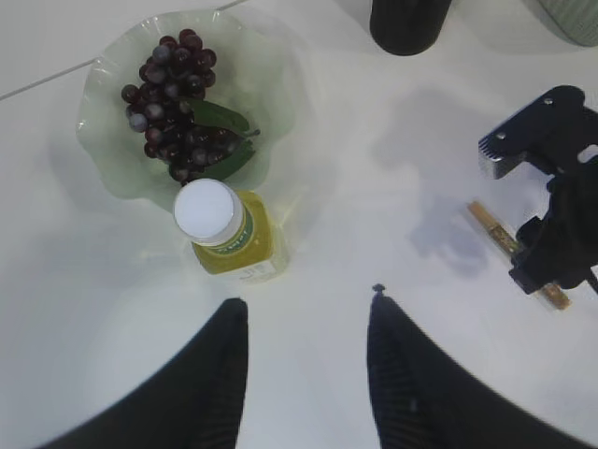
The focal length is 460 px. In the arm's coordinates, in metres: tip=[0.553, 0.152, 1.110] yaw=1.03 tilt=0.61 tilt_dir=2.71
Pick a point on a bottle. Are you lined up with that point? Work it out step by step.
Bottle: at (229, 235)
Going straight down, the gripper lands at: (327, 322)
Offset right in the picture ≈ -0.058 m
Offset up in the picture ≈ 0.054 m
Picture right, in the arm's axes = (cos(yaw), sin(yaw)) = (cos(1.03), sin(1.03)) = (0.515, 0.857)
Picture up, in the arm's axes = (-sin(yaw), cos(yaw)) = (-0.857, 0.515)
Move = offset right × picture right + offset up × picture up = -0.058 × (0.515, 0.857) + 0.054 × (-0.857, 0.515) = (-0.076, -0.022) m
Goal = tip + move = (0.553, 0.152) + (-0.076, -0.022) = (0.477, 0.130) m
Length of the move = √((-0.076)² + (-0.022)²) = 0.079 m
Lined up (within 0.02 m)? 0.079 ≥ 0.02, so no
